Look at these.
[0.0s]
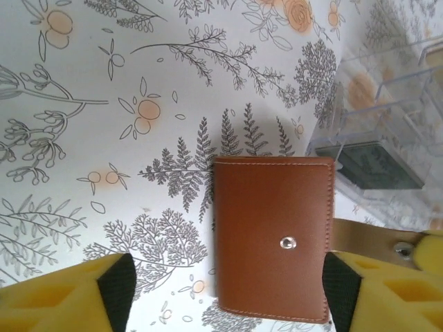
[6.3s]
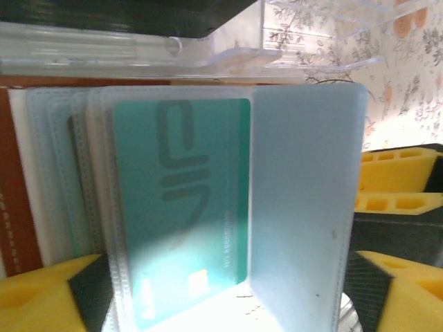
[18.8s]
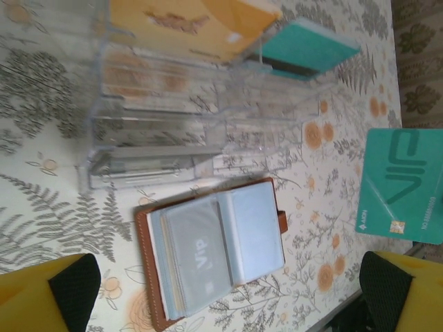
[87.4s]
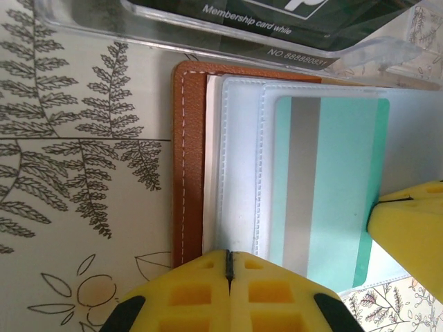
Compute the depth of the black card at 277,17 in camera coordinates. 7.2 centimeters
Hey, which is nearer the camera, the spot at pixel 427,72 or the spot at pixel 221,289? the spot at pixel 221,289
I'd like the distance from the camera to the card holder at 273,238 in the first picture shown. 16.2 centimeters
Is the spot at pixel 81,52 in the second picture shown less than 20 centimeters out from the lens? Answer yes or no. yes
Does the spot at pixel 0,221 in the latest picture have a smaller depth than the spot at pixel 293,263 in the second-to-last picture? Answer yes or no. yes
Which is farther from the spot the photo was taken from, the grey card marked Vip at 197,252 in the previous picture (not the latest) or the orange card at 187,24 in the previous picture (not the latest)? the grey card marked Vip
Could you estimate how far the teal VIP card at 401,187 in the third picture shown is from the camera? 16.8 centimeters
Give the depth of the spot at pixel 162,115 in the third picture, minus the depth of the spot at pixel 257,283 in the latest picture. 16.9 centimeters
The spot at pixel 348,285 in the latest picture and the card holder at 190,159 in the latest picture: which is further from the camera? the spot at pixel 348,285 in the latest picture
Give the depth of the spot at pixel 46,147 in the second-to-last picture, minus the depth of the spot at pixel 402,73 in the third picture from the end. -5.8 centimeters
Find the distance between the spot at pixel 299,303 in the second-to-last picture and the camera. 34.3 centimeters
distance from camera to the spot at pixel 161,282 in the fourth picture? 7.0 centimeters
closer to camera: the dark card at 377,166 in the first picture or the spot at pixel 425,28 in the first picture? the dark card at 377,166 in the first picture
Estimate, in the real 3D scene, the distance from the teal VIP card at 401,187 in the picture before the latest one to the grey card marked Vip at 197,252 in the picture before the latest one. 16.6 centimeters
